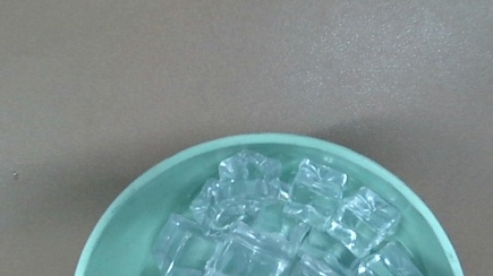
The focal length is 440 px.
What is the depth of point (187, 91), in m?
0.19
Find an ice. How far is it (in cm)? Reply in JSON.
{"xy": [366, 220], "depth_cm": 16.6}
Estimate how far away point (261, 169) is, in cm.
16.7
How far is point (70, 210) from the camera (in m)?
0.20
